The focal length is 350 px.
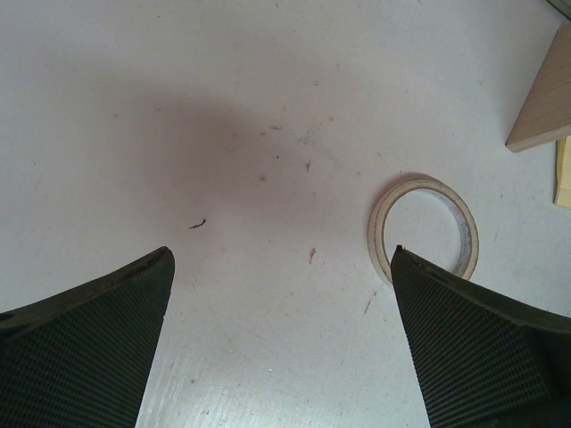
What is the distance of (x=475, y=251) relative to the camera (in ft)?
0.895

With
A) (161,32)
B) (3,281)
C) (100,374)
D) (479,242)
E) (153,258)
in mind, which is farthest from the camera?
(479,242)

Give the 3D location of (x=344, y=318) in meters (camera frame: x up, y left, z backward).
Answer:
(-0.074, -0.042, -0.247)

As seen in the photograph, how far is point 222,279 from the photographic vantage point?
227mm

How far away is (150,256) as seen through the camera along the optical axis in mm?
133

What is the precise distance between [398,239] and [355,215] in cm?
3.9

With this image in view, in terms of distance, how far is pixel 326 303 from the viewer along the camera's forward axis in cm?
24.4

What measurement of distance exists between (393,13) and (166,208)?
0.240 metres

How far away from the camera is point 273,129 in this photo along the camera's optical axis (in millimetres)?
248

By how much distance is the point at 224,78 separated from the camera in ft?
0.795

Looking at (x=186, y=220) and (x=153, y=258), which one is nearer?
(x=153, y=258)

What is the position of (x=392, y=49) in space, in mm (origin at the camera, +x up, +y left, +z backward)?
(133, -86, -283)

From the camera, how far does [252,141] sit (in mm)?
243

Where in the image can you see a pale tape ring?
[419, 183]

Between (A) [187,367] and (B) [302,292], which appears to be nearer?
(A) [187,367]

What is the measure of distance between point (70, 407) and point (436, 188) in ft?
0.863

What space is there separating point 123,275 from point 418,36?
29.7 cm

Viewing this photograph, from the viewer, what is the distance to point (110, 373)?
9.5 centimetres
